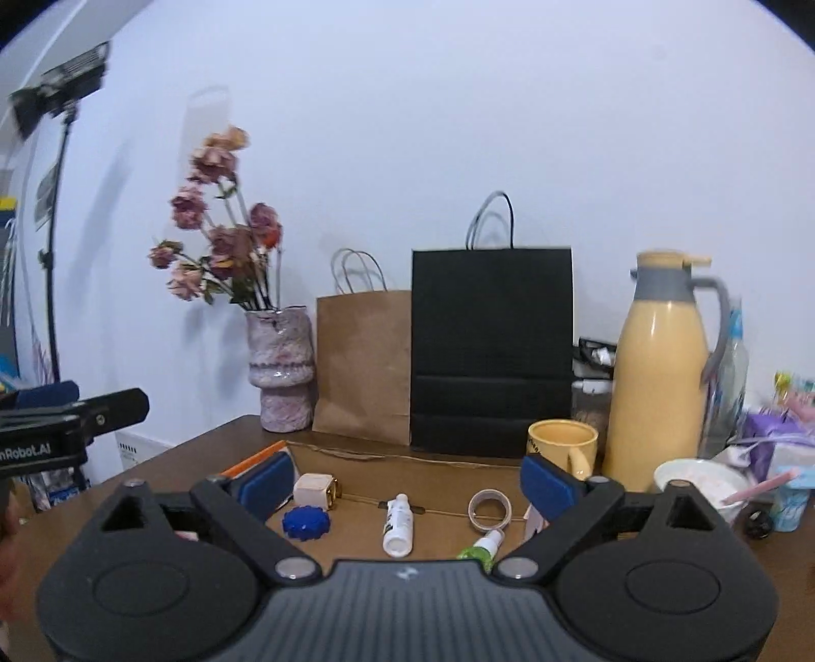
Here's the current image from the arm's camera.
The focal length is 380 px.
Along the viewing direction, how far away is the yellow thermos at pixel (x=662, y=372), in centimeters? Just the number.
37.5
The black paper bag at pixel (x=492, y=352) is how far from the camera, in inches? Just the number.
22.1
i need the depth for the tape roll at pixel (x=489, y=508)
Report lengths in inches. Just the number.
15.5
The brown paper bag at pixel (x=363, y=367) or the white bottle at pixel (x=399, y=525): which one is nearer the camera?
white bottle
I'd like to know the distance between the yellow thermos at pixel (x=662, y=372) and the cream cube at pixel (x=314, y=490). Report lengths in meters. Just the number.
0.437
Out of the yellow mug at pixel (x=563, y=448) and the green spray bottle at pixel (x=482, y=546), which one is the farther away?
yellow mug
